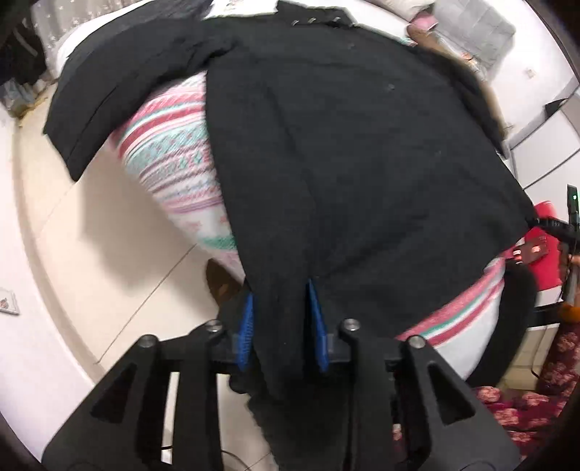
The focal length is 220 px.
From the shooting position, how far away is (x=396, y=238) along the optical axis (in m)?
0.12

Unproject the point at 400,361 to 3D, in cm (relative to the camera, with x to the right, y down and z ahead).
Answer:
(4.1, 4.5, 6.2)

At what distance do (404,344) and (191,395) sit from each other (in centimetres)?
7.1

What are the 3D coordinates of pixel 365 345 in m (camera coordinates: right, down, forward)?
(0.027, 0.037, 0.065)

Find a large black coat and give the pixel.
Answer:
(344,145)

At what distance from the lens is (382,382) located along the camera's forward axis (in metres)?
0.05

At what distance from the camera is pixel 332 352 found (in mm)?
67

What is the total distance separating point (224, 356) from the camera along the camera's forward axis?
6.6 centimetres

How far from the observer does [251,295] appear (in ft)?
0.34

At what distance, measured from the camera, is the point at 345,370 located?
0.216 feet

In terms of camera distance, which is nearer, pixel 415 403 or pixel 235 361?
pixel 415 403

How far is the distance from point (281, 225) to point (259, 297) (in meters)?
0.04

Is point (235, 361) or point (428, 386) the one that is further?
point (235, 361)

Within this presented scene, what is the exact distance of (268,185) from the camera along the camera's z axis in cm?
11.2

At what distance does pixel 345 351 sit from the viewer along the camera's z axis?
6.8 cm

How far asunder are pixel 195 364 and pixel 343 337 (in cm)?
5.1
